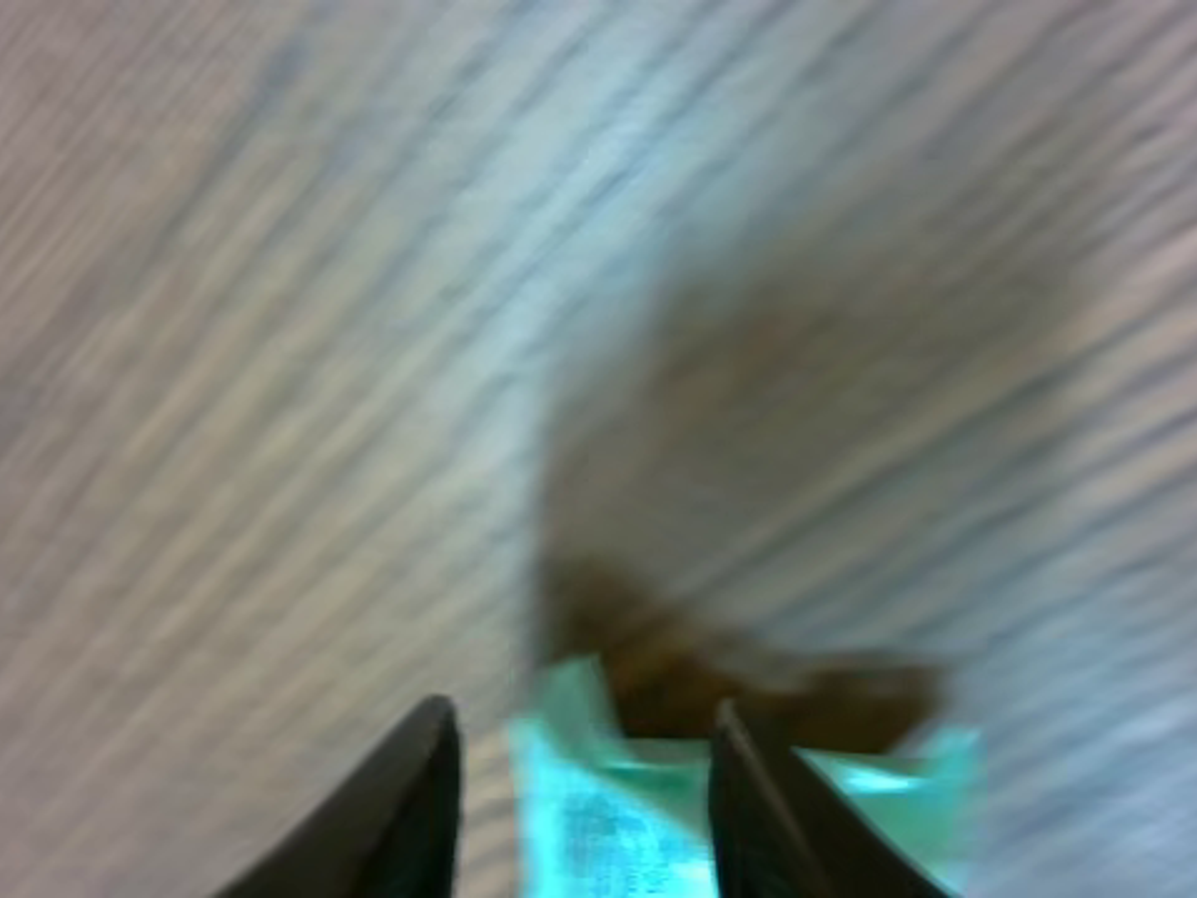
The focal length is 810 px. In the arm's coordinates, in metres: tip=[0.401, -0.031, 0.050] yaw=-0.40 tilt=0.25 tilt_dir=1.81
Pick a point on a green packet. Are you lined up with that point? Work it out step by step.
Green packet: at (607, 786)
Going straight down, the gripper lands at: (631, 558)
Gap right in the image ≈ -0.002 m
Gap up in the image ≈ -0.041 m
Image right, in the arm's axes = (cos(yaw), sin(yaw)) = (cos(-0.40), sin(-0.40)) = (0.921, -0.389)
Image up, in the arm's axes = (-sin(yaw), cos(yaw)) = (0.389, 0.921)
Move = gap right · image right + gap up · image up = -0.002 · (0.921, -0.389) + (-0.041) · (0.389, 0.921) = (-0.018, -0.037) m
Target = tip + move = (0.401, -0.031) + (-0.018, -0.037) = (0.383, -0.068) m
Length of the move = √((-0.018)² + (-0.037)²) = 0.041 m
Lined up (within 0.02 m)? 0.041 ≥ 0.02, so no
